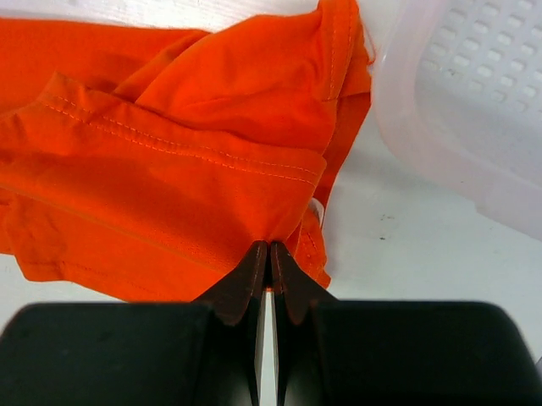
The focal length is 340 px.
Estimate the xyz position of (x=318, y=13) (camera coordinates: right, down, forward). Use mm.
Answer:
(28, -103, 181)

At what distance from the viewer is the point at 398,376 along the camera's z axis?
30 mm

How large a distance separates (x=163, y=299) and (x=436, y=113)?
0.24m

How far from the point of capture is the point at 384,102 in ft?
0.41

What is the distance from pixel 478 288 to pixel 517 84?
6.02 inches

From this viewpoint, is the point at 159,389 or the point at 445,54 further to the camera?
the point at 445,54

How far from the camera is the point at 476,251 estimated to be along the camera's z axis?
24.9cm

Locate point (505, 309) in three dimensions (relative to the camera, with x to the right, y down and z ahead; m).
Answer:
(0.193, 0.087, 0.268)

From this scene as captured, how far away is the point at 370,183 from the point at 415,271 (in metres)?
0.08

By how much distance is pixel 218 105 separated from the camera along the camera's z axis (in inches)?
7.58

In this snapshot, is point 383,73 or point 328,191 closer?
point 383,73

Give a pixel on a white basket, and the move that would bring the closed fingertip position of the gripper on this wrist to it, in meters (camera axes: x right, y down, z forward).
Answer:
(474, 111), offset (0.132, -0.079, 0.062)

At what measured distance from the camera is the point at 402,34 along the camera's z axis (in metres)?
0.12

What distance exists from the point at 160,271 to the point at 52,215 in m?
0.09

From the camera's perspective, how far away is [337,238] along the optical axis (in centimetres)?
24.9

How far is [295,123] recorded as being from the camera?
0.20 meters

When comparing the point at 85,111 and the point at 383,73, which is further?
the point at 85,111

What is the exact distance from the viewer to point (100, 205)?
197 mm
